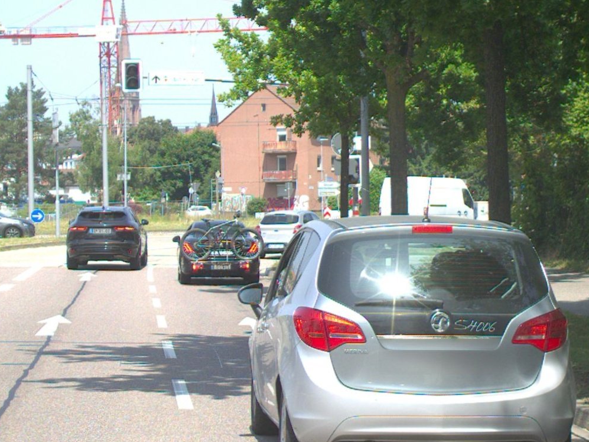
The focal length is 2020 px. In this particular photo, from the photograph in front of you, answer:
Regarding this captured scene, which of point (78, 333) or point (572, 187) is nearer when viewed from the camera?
point (78, 333)

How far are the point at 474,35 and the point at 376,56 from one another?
11257mm

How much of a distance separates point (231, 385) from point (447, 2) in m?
9.50

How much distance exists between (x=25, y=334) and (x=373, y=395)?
15421 millimetres

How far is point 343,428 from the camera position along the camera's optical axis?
35.9 feet

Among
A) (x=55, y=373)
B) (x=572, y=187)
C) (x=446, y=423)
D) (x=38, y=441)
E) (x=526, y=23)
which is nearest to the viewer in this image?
(x=446, y=423)

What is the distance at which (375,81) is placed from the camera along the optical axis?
38.1 metres

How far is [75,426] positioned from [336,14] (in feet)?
76.6

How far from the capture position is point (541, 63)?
29886 millimetres

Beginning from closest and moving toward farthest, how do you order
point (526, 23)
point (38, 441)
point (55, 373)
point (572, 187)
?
1. point (38, 441)
2. point (55, 373)
3. point (526, 23)
4. point (572, 187)

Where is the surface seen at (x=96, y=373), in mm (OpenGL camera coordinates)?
(-1962, -1502, -20008)

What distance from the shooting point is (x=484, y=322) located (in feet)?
35.9

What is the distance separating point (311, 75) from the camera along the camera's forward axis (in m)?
44.0

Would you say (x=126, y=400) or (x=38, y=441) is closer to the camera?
(x=38, y=441)

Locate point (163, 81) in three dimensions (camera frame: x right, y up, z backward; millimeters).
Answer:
(-3978, 4241, -61845)

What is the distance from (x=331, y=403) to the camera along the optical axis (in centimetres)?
1098

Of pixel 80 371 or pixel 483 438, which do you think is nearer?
pixel 483 438

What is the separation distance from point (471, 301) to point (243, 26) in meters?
35.1

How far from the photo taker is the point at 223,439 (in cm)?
1438

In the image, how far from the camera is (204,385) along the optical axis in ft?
62.1

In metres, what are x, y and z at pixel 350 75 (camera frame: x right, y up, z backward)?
(1.22, 3.15, -44.40)

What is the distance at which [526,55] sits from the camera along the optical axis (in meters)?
29.6

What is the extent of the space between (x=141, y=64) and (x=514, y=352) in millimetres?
51413
